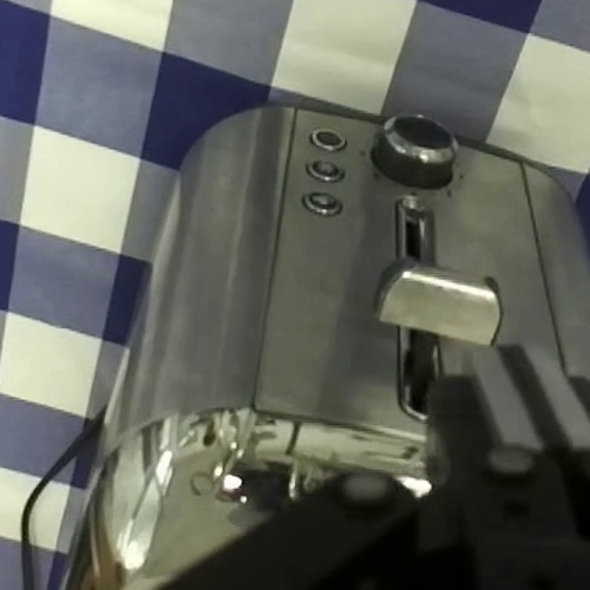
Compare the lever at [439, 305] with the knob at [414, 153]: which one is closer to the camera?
the lever

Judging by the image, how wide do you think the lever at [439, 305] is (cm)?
about 1.7cm

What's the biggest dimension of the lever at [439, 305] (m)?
about 0.031m

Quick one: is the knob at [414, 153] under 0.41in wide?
no

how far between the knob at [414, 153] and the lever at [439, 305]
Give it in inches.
about 3.3in

